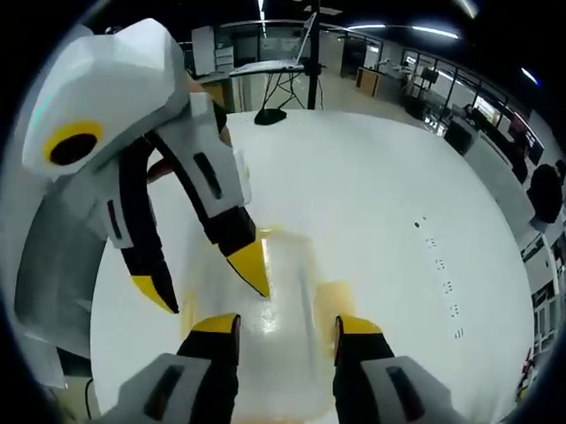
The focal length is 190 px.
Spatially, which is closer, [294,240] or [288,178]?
[294,240]

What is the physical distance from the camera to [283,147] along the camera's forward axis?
1.280 ft

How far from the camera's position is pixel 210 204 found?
94mm

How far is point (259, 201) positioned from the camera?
293mm

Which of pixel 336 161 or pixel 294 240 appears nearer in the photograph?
pixel 294 240

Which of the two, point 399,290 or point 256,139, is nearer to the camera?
point 399,290

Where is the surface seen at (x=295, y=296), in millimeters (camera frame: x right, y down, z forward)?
(14, 84, 210)

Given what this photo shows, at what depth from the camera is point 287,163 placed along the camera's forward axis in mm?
354

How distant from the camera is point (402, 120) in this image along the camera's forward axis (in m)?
2.659

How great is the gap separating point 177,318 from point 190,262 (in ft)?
0.262

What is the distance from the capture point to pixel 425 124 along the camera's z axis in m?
2.901

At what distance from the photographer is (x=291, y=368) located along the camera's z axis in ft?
0.524

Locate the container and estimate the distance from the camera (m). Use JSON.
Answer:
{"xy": [283, 300], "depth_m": 0.207}

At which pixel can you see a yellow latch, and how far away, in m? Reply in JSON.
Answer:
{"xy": [334, 295], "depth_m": 0.210}

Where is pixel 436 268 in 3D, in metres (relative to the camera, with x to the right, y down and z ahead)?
(0.249, 0.069, 0.225)

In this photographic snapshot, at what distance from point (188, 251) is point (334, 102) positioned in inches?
135.88

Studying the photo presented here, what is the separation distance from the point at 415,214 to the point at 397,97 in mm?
5213

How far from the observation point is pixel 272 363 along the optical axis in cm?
16.3

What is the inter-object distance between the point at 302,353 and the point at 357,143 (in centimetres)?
46.6

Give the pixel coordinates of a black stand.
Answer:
(283, 88)
